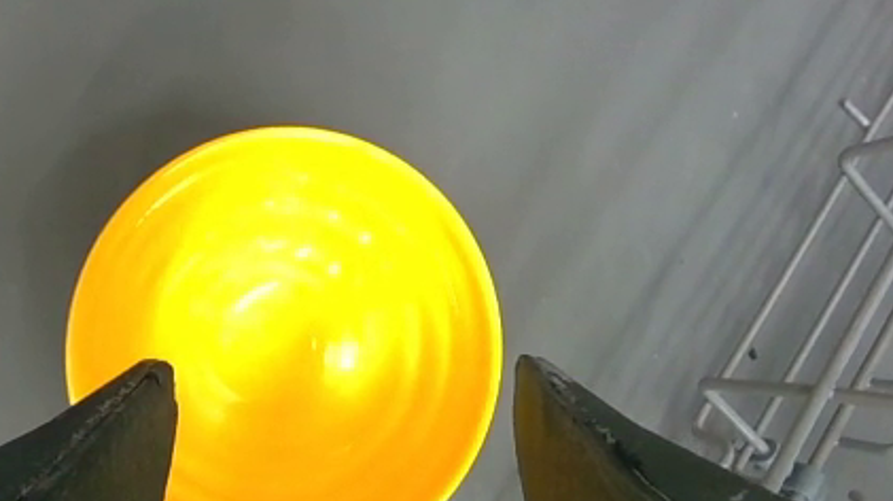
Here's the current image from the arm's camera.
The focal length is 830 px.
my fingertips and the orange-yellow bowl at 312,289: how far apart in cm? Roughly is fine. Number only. 12
